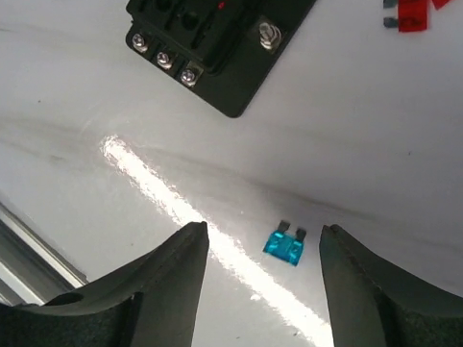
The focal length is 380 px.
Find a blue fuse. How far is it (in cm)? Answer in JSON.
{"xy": [284, 244], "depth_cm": 19.3}
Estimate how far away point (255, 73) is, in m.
0.181
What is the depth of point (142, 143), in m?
0.200
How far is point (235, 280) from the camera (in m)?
0.202
